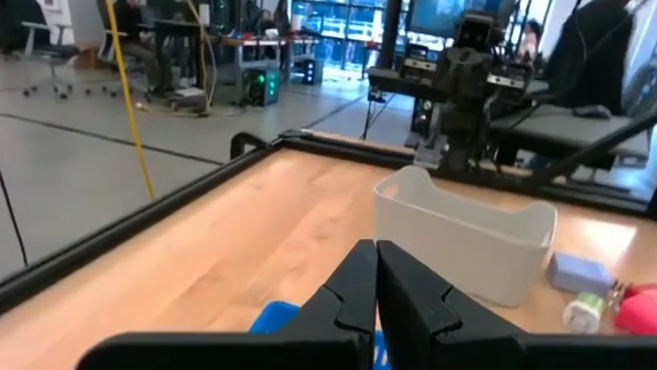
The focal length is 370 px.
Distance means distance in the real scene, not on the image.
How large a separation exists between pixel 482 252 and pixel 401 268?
34.4 centimetres

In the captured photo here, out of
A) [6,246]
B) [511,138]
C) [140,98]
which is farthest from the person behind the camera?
[140,98]

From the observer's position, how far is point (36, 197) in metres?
2.108

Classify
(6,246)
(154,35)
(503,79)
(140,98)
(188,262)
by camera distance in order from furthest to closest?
(140,98), (154,35), (6,246), (503,79), (188,262)

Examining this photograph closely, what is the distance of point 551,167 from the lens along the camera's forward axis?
723 millimetres

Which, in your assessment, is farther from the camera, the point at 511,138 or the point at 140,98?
the point at 140,98

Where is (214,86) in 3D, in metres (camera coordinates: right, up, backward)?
(-1.212, 1.043, -3.985)

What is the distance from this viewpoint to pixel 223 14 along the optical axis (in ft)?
13.302

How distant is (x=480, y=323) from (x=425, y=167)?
0.720 metres

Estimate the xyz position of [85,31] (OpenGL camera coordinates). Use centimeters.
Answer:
(-280.9, 177.4, -435.3)

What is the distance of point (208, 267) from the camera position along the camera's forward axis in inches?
16.38

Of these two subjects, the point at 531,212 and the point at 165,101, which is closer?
the point at 531,212

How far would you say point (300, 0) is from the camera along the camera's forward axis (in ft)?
14.852

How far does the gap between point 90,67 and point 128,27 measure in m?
0.947

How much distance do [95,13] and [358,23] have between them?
3.087m

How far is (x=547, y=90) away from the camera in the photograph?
4.367 feet

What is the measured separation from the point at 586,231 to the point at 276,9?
15.246ft

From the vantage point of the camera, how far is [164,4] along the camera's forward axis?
3.792m

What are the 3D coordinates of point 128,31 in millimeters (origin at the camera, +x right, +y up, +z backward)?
(-2038, 1561, -3822)

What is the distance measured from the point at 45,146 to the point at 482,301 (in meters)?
3.326

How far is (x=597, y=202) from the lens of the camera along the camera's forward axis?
67.5 centimetres

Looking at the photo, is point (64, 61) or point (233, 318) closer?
point (233, 318)

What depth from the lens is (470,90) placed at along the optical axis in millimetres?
509
